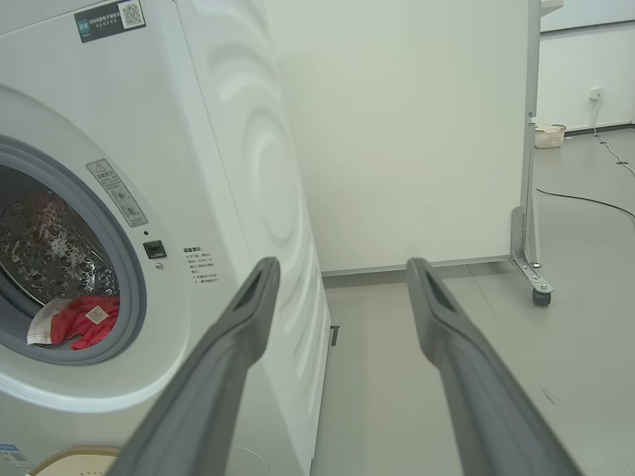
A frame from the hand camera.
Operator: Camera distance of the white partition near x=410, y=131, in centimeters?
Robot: Around 90.6 centimeters.
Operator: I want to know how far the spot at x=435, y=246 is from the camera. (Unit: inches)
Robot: Its depth is about 39.9 inches.
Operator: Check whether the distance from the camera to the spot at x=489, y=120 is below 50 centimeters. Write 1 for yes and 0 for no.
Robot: 0
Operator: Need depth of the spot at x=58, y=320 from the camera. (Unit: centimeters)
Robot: The camera is 52.4 centimeters from the spot at x=58, y=320.
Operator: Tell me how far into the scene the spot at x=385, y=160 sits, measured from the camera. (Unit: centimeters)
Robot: Around 94.3 centimeters.
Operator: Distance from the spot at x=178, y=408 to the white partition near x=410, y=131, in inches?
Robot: That's roughly 37.4 inches.
